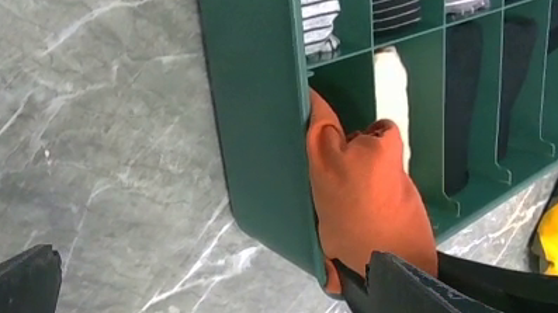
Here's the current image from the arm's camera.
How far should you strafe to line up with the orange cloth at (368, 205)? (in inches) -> Should be 2.4 in to the right.
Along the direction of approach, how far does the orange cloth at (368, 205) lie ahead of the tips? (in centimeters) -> 6.0 cm more.
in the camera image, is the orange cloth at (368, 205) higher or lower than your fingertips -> The orange cloth at (368, 205) is higher in the camera image.
